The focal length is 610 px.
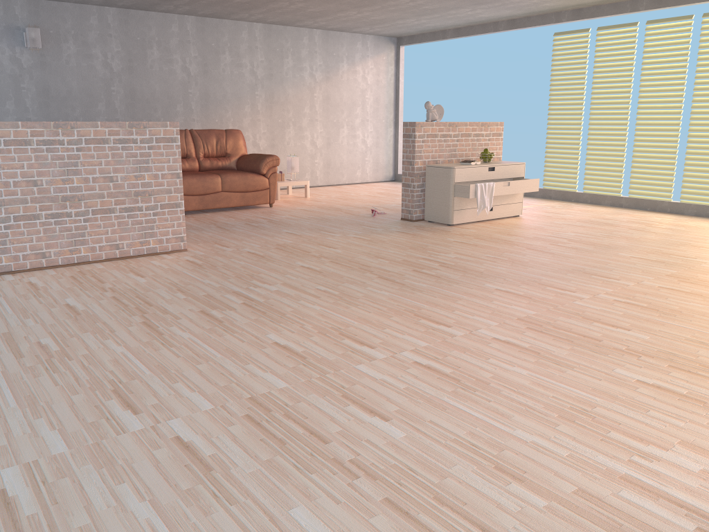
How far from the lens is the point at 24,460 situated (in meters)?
1.97

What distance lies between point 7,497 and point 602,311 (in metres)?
3.02

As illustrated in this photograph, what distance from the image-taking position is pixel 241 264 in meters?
4.66

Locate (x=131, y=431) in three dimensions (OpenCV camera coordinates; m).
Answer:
(-0.78, 0.58, 2.16)

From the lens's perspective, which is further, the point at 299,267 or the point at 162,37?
the point at 162,37

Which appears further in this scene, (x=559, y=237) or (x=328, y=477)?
(x=559, y=237)

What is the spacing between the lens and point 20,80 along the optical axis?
7350 millimetres

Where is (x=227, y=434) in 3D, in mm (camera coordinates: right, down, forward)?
(-441, 586, 2133)

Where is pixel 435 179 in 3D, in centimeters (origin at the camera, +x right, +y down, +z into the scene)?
(85, -91, 645)

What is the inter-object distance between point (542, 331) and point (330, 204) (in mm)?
5142

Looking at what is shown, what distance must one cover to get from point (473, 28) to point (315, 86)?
8.47ft

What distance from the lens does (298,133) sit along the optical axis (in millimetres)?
9790

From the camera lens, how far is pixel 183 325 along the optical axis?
10.7 ft

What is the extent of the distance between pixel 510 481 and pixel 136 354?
71.6 inches

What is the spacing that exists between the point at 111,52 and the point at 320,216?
11.8 feet

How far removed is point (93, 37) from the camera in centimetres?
774

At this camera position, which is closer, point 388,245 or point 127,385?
point 127,385

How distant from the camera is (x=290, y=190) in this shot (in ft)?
30.0

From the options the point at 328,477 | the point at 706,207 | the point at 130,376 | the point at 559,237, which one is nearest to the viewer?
the point at 328,477

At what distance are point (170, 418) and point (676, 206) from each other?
268 inches

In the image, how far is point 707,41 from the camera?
674cm

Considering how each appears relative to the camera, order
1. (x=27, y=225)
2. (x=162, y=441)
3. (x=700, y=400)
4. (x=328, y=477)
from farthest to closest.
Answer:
1. (x=27, y=225)
2. (x=700, y=400)
3. (x=162, y=441)
4. (x=328, y=477)

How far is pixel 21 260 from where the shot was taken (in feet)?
14.5
